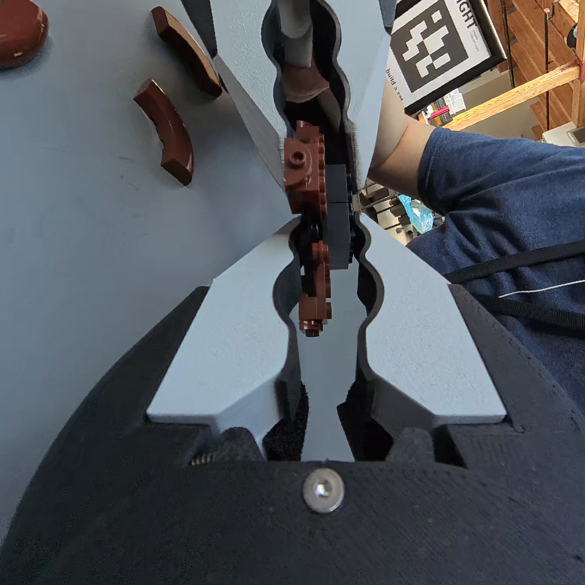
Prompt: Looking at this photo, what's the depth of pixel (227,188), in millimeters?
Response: 213 mm

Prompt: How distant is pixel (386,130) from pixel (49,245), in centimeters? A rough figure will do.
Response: 38 cm

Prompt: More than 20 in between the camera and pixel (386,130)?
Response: no

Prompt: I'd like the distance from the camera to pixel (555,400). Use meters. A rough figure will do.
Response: 0.06 m

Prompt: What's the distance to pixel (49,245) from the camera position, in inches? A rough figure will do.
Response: 5 in

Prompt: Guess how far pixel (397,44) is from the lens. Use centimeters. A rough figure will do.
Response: 77 cm

